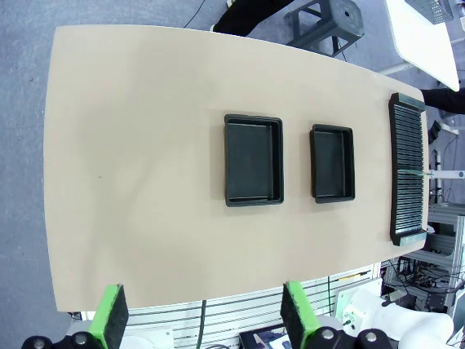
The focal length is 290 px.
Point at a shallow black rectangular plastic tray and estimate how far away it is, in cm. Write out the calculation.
Location: (254, 138)
Edge pixels: (225, 160), (283, 160)
Apparent size = 283 − 225 = 58 px
Actual size ≈ 12.9 cm
Distance from the camera = focal length × actual size ÷ apparent size = 290 × 12.9 ÷ 58 = 64.5 cm
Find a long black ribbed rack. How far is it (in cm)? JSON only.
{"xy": [405, 110], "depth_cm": 77.1}
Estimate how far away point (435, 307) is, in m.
1.449
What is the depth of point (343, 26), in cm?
127.3
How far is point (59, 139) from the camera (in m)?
0.511
